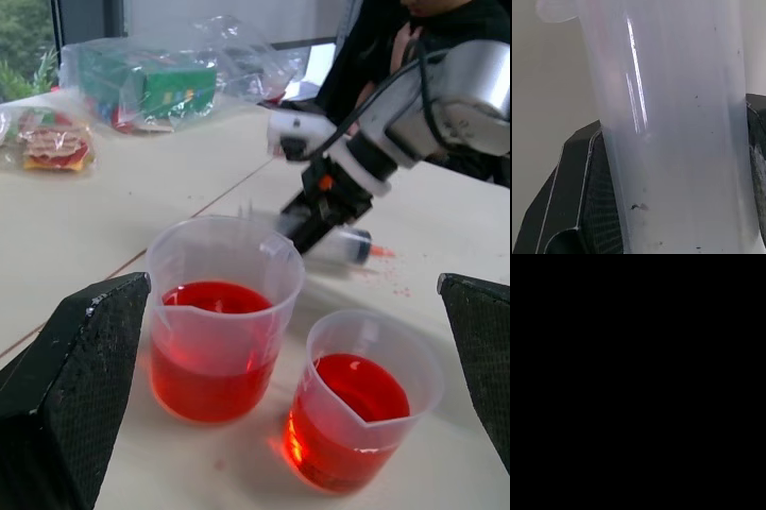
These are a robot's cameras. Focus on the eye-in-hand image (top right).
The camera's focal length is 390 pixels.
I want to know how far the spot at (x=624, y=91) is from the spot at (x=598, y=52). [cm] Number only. 1.0
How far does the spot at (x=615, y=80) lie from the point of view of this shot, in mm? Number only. 76
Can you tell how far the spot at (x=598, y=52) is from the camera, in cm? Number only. 7.7
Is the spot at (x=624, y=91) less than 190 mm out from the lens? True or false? True
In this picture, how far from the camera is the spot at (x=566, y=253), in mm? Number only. 64
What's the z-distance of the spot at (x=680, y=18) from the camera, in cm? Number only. 7.1
